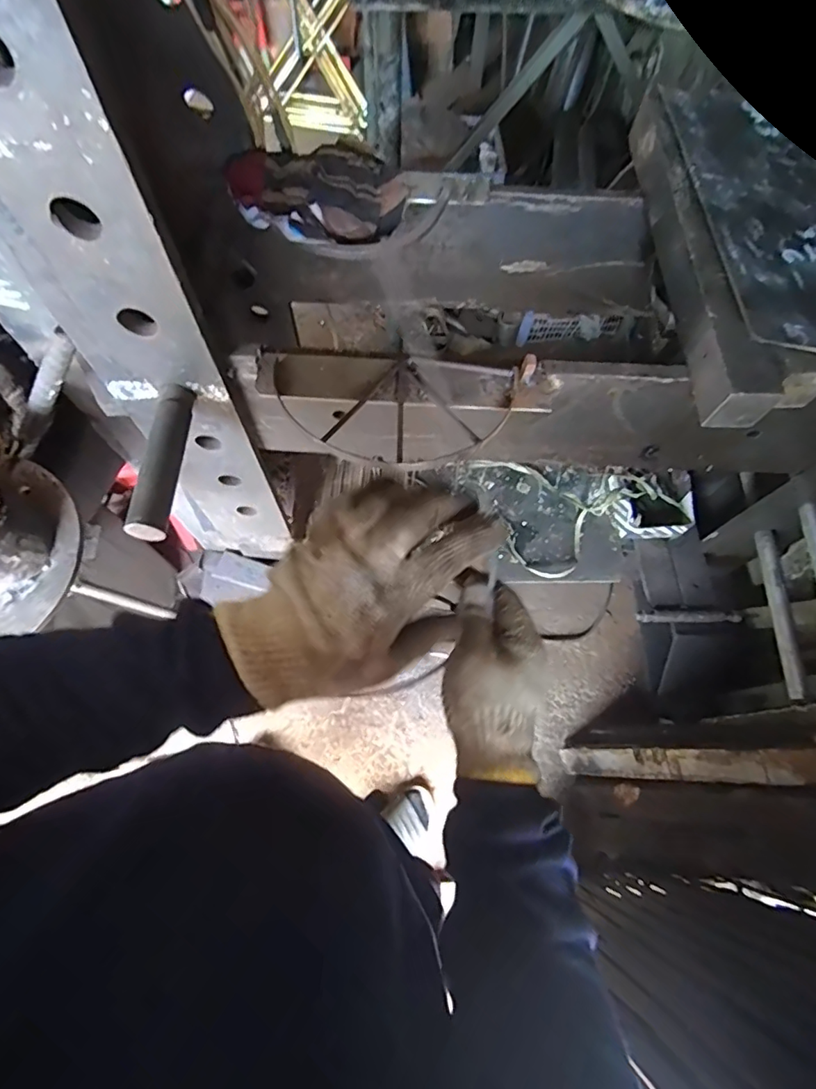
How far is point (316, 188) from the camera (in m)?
0.558
